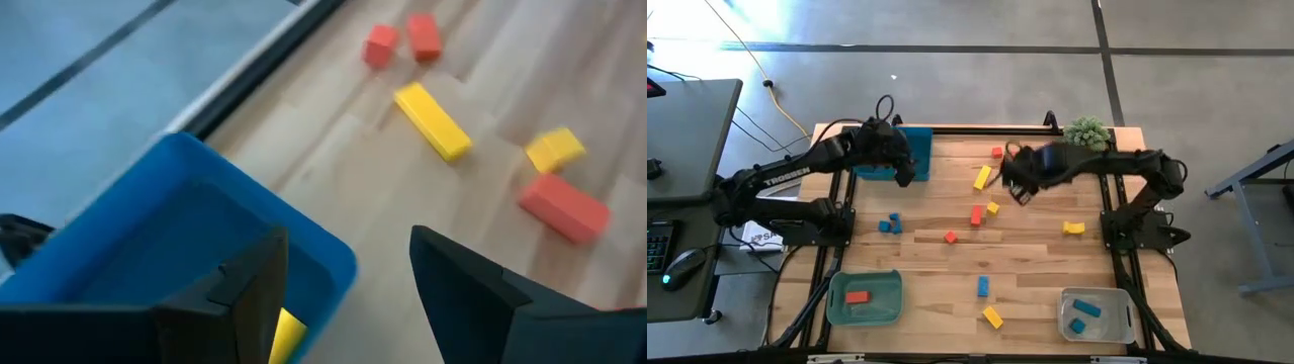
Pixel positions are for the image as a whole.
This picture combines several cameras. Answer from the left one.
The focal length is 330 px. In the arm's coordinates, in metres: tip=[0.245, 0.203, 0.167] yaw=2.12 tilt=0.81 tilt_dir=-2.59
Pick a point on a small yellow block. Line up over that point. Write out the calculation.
Small yellow block: at (288, 331)
Spot straight below the gripper: (341, 295)
Offset right in the image: about -0.038 m
Offset up in the image: about -0.021 m
Image right, in the arm's axes = (cos(yaw), sin(yaw)) = (cos(2.12), sin(2.12)) = (-0.522, 0.853)
Image up, in the arm's axes = (-sin(yaw), cos(yaw)) = (-0.853, -0.522)
Move = offset right * image right + offset up * image up = -0.038 * (-0.522, 0.853) + (-0.021) * (-0.853, -0.522) = (0.038, -0.021) m
Target = tip + move = (0.245, 0.203) + (0.038, -0.021) = (0.283, 0.182) m
Length of the move = sqrt(0.038^2 + (-0.021)^2) = 0.043 m
Lined up already (within 0.02 m)? 0.043 >= 0.02, so no
